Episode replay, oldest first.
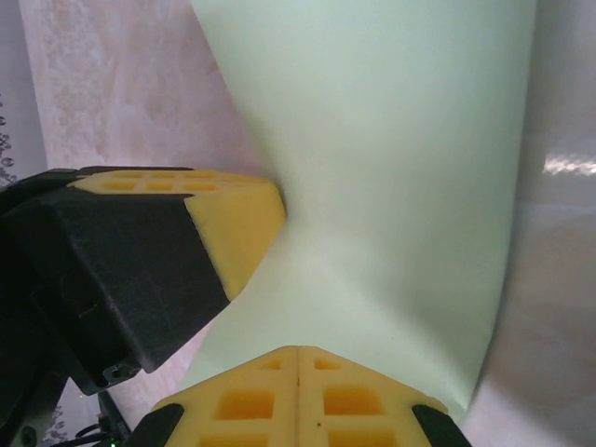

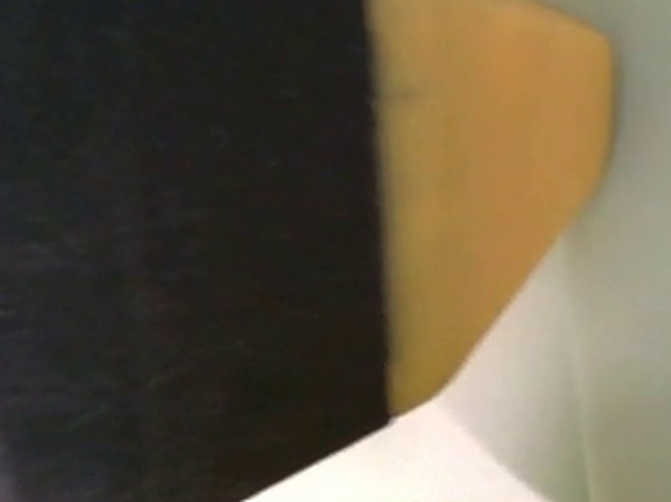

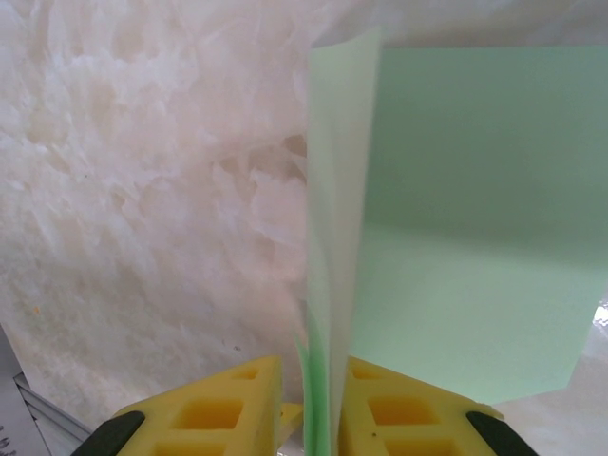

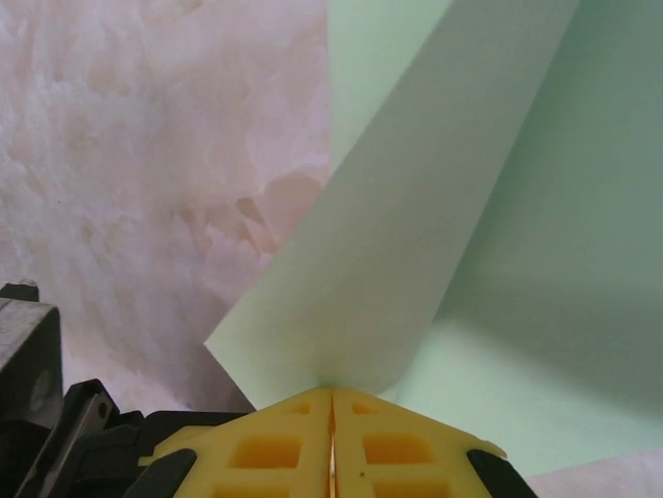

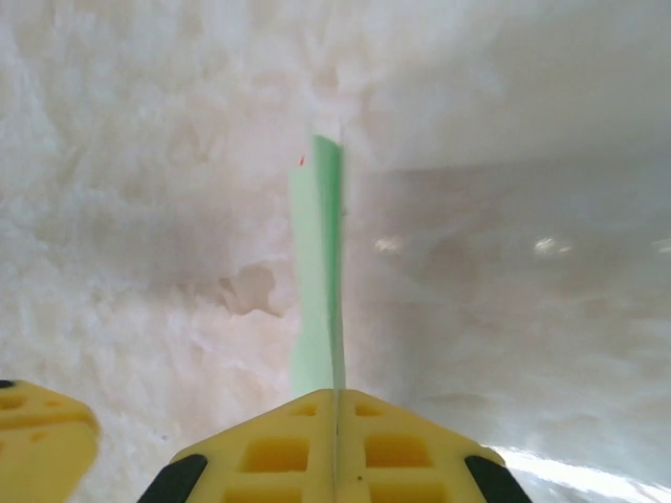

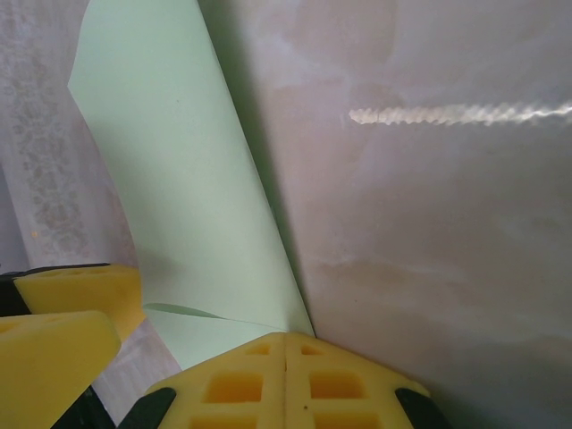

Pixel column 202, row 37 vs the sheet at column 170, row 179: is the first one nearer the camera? yes
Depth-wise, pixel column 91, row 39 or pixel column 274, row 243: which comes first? pixel column 274, row 243
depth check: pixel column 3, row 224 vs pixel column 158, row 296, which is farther pixel column 3, row 224
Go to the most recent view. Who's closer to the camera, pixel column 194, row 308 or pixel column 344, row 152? pixel column 344, row 152
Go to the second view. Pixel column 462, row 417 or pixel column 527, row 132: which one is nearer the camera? pixel column 527, row 132
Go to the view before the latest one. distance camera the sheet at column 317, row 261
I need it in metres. 0.187
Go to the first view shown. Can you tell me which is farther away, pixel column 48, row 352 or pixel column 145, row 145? pixel column 145, row 145
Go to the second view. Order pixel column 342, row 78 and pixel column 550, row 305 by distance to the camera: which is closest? pixel column 342, row 78
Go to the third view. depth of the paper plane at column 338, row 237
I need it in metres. 0.138
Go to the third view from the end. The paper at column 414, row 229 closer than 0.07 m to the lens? no
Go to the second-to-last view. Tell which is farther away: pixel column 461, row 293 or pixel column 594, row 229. pixel column 461, row 293
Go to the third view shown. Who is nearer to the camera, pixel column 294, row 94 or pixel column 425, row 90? pixel column 425, row 90
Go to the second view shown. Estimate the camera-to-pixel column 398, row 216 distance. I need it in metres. 0.061
